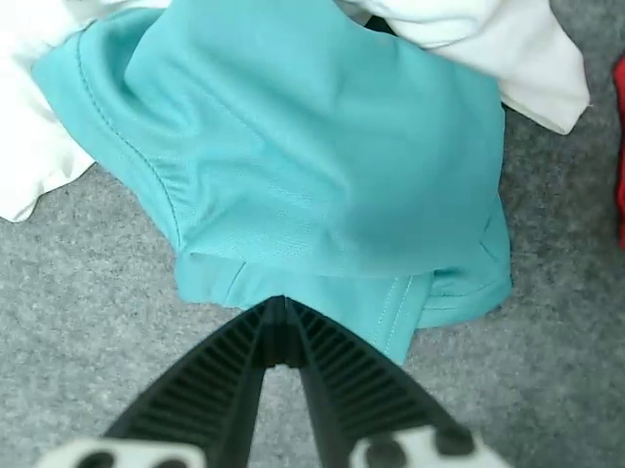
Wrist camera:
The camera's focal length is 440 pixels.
Q1. Which sits closer to the camera, the point at (496,314) or the point at (425,250), in this frame? Tell me briefly.
A1. The point at (425,250), I think.

Q2. How much greater is the camera distance to the point at (157,189) than to the point at (319,37) in mm? Tell me briefly.
A2. 49 mm.

Q3. Work out how far the point at (116,204) is from the camera's viewpoint. (in mm) Tell me briefly.
A3. Estimated at 235 mm.

Q4. Now find how far the point at (392,276) is from the point at (496,314). (in mm) Tell me briefly.
A4. About 72 mm, straight-line.

Q5. Camera distance of the point at (558,120) in mm? Tell me briefly.
A5. Approximately 203 mm.

Q6. Give me the depth of the point at (392,276). (in mm) Answer in a sentence.
A6. It's about 186 mm away.

Q7. How far is the point at (116,204) away from the point at (425,250) in mm? Tell me briefly.
A7. roughly 161 mm

